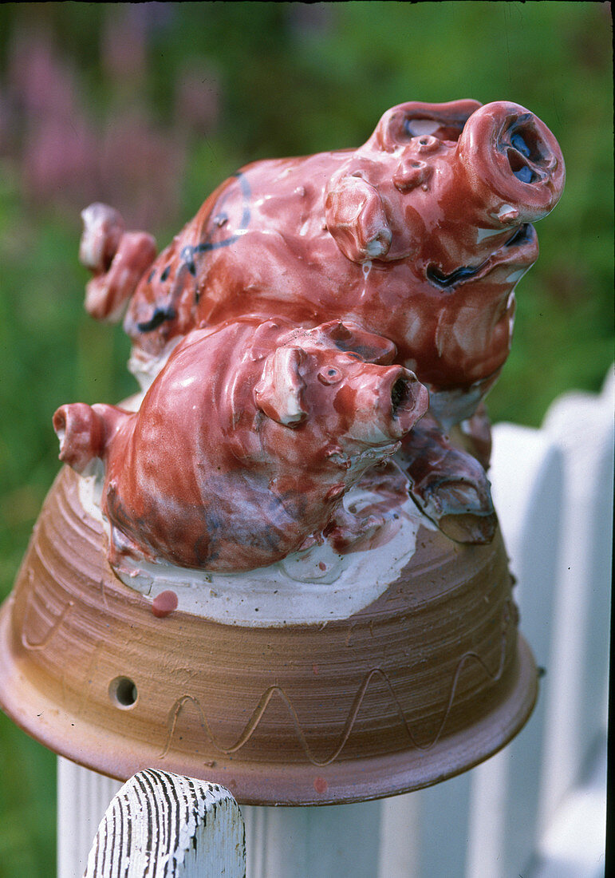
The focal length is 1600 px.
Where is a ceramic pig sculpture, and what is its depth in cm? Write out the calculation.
Position in the image: (372, 265)
Edge pixels: (95, 269), (537, 255)
Size in pixels = sqrt((537 - 95)^2 + (269 - 255)^2) = 442 px
Physical size: about 18.0 cm
Distance = focal length * physical size / size in pixels = 1600 * 18.0 / 442 = 65.2 cm
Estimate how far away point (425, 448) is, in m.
0.690
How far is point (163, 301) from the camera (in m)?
0.709
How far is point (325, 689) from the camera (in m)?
0.652
